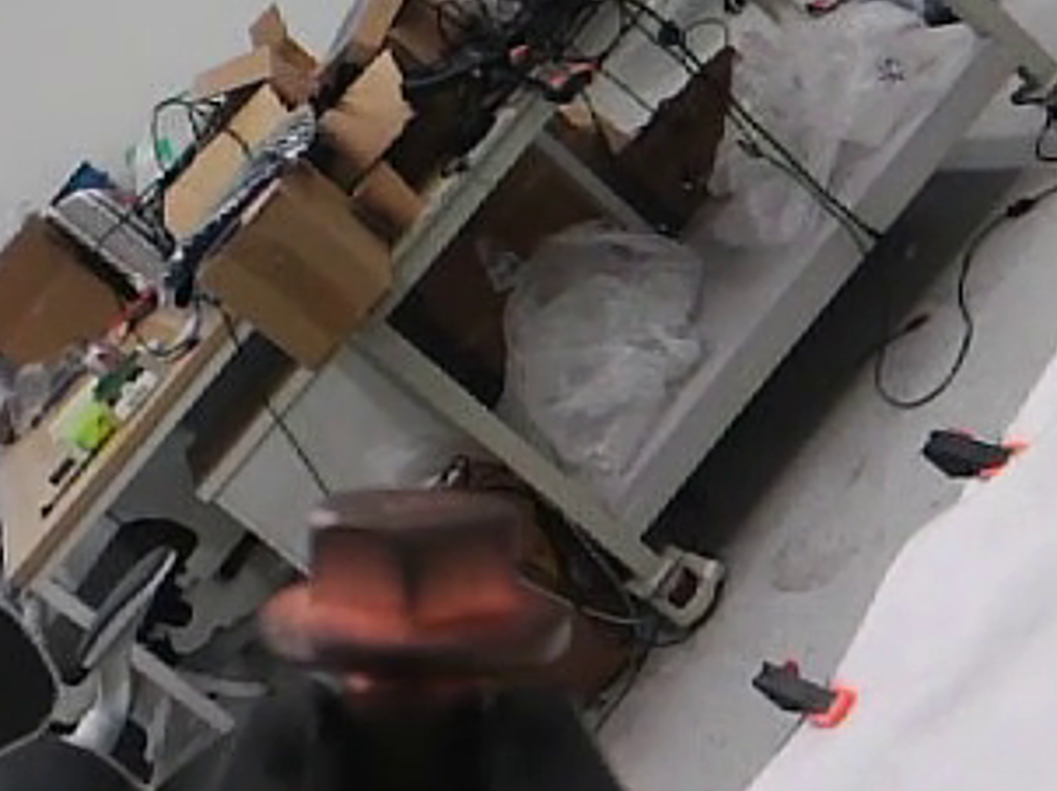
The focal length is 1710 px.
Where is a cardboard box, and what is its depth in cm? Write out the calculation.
Pixel: (299, 267)
Edge pixels: (245, 216), (361, 317)
Size in pixels = sqrt((361 - 245)^2 + (317 - 216)^2) = 154 px
Real size ≈ 21.8 cm
Depth = focal length * real size / size in pixels = 1710 * 21.8 / 154 = 242.1 cm
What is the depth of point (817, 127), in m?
2.777
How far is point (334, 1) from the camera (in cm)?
397.7
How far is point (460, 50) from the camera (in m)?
2.694
